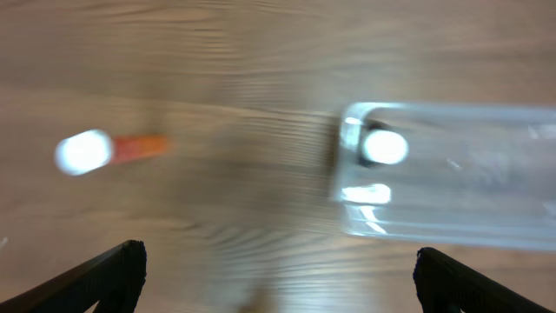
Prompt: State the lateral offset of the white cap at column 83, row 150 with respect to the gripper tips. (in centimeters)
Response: 17.2 centimeters left

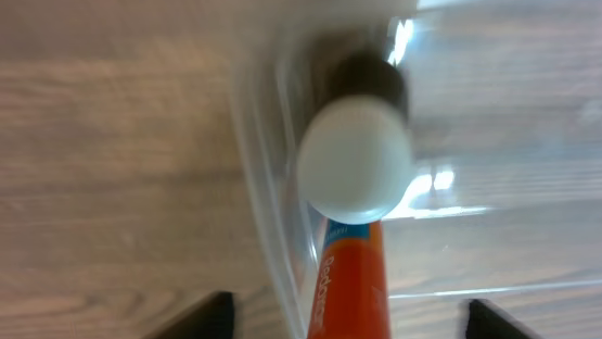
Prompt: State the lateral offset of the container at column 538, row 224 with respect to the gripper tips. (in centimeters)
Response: 12.0 centimeters right

